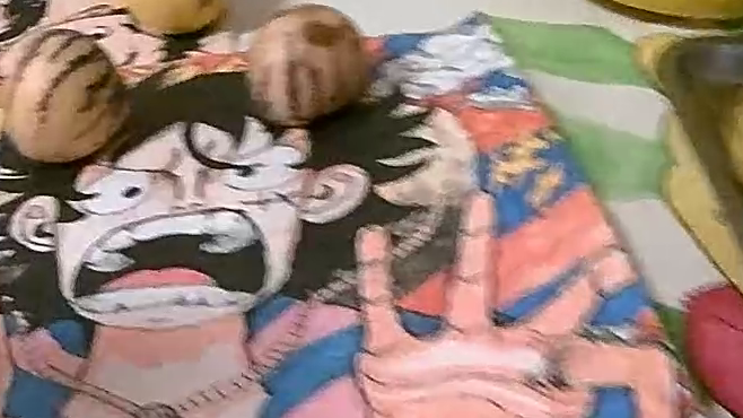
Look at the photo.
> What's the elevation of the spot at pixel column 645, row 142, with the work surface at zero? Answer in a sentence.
The spot at pixel column 645, row 142 is 0 millimeters above the work surface.
